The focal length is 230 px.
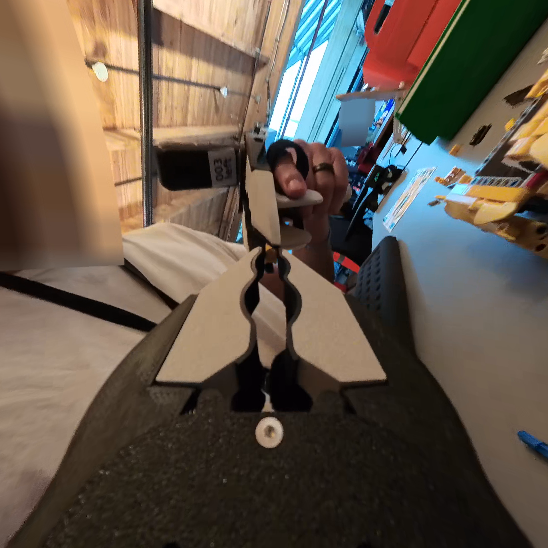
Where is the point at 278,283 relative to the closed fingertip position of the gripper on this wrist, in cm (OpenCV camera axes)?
(1.0, 3.4, 27.9)

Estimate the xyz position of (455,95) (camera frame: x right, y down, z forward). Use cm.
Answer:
(29.7, -29.2, 37.6)

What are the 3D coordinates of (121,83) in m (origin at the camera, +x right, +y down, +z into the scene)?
(-1.693, -2.111, 2.547)

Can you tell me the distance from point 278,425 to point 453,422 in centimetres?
4.2

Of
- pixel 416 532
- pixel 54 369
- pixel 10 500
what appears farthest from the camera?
pixel 54 369

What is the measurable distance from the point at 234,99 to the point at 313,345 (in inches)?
217.41

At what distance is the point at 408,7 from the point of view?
0.706 m

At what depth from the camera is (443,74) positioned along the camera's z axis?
364 millimetres

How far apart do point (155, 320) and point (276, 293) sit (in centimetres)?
21.3

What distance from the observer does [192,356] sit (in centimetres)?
7.0

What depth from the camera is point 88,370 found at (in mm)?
206

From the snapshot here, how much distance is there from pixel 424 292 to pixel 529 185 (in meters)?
0.146

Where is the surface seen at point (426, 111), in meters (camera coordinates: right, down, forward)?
(0.264, -0.281, 0.398)

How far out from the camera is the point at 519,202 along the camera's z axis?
0.124 meters

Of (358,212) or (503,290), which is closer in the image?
(503,290)

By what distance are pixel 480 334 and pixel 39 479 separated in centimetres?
31.7

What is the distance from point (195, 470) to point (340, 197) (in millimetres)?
235

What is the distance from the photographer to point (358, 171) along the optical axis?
3.014 m

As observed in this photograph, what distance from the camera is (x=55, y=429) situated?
172 millimetres

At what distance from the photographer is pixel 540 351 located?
0.121 metres

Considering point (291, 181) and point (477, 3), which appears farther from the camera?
point (477, 3)

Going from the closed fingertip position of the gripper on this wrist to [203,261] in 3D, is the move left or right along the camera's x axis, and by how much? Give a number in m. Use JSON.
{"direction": "left", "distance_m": 0.109}

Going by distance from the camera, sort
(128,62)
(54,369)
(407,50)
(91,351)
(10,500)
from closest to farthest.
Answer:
(10,500), (54,369), (91,351), (407,50), (128,62)

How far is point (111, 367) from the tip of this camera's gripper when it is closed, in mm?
194

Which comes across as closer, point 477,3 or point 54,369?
point 54,369

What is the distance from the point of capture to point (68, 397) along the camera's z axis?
0.611ft

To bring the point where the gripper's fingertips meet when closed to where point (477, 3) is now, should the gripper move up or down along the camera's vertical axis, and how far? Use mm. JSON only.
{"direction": "up", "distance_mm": 357}
